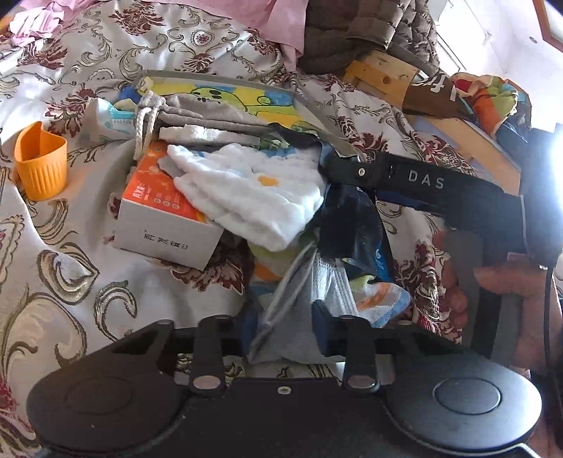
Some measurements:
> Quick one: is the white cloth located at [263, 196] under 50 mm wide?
No.
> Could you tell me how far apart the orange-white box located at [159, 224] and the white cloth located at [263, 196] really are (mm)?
72 mm.
